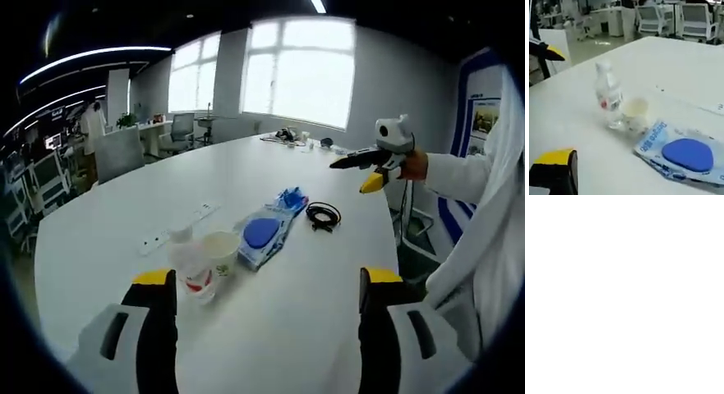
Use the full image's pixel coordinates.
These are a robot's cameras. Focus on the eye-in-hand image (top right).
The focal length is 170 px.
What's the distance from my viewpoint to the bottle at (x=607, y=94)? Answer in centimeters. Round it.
roughly 38 centimeters
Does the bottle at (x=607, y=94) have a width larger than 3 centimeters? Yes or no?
yes
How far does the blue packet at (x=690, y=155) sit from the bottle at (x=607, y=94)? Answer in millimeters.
roughly 220 millimeters
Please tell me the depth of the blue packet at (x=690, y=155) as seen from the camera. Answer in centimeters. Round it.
roughly 32 centimeters
